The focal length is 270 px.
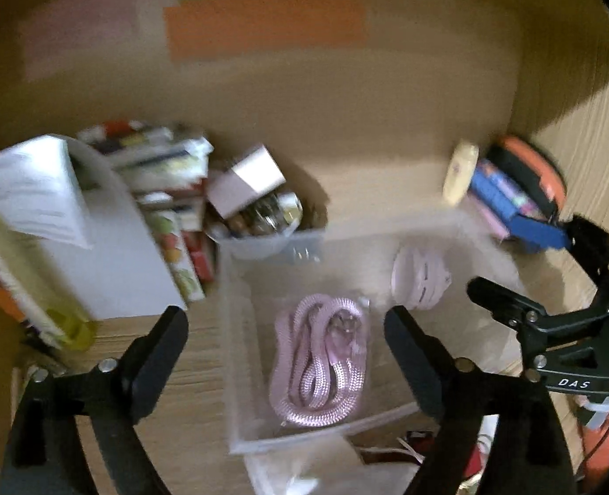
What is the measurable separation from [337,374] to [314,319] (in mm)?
51

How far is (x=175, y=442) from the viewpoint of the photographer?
0.162 m

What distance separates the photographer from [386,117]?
305mm

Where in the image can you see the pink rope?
(318,378)

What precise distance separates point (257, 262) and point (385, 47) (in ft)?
0.910

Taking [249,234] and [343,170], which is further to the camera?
[343,170]

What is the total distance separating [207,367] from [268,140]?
0.246 m

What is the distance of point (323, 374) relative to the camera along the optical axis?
19.1 centimetres

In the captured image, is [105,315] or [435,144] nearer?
[105,315]

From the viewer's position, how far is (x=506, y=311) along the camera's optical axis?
118mm

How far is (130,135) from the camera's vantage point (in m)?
0.199

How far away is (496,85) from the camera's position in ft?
0.964

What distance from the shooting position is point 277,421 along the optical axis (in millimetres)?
177

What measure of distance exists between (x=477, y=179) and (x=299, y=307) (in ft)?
1.091

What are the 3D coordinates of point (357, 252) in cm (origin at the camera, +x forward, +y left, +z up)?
(26.6, -5.3, -0.5)

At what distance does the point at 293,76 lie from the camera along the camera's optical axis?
0.243 m

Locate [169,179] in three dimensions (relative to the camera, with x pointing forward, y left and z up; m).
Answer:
(0.178, 0.099, 0.050)

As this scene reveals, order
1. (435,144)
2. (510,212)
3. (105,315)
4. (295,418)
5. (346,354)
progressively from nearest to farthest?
(295,418)
(346,354)
(105,315)
(510,212)
(435,144)
